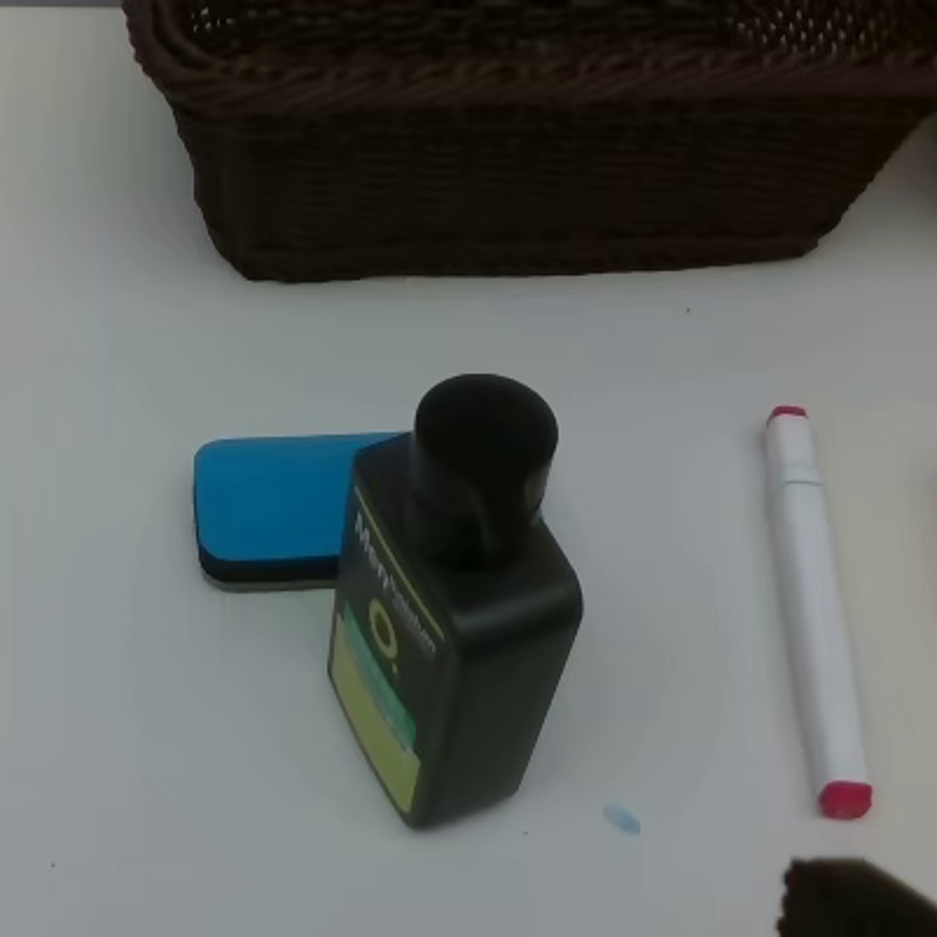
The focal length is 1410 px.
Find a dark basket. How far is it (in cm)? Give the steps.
Pixel: (372, 139)
Edge pixels: (185, 140), (900, 140)
Size in the image = 900 - 185 = 715 px
Physical size ≈ 24.6 cm
Distance = focal length × physical size / size in the image = 1410 × 24.6 / 715 = 48.5 cm
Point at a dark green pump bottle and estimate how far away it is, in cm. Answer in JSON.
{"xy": [461, 597], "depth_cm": 32.4}
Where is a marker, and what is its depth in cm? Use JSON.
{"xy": [797, 501], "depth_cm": 46.3}
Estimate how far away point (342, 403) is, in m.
0.49
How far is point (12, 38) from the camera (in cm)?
60.0
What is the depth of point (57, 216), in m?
0.54
